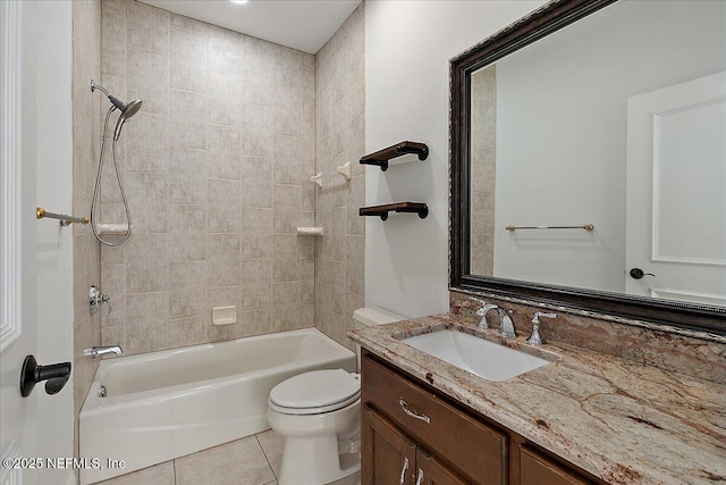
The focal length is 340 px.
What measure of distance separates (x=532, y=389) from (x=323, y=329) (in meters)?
2.16

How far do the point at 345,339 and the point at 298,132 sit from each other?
68.1 inches

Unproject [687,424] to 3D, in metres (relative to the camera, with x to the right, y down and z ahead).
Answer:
(0.63, 0.35, 0.66)

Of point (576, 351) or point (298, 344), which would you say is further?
point (298, 344)

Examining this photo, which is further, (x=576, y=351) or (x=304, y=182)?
(x=304, y=182)

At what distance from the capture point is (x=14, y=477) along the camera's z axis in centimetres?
50

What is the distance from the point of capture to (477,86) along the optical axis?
149 centimetres

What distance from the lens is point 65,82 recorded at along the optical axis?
1327 millimetres

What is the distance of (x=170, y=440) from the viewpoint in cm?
185

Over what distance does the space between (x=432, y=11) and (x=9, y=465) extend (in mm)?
2083

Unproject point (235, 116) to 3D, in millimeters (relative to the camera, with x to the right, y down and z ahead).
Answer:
(-974, -961, 2598)

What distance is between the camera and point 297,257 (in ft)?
9.51

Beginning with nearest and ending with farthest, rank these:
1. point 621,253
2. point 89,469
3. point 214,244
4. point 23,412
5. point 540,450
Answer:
point 23,412, point 540,450, point 621,253, point 89,469, point 214,244

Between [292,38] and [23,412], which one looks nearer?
[23,412]

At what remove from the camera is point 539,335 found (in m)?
1.16

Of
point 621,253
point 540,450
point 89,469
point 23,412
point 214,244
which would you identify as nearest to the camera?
point 23,412

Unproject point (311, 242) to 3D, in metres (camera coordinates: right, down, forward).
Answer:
(-0.45, 0.00, 2.96)

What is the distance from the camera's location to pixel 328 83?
274 centimetres

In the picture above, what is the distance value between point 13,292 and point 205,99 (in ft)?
7.72

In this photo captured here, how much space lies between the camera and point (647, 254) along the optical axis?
3.21ft

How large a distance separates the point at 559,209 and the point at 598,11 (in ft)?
2.05

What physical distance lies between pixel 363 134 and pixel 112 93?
1.64 m

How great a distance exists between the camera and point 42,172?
1.10 metres
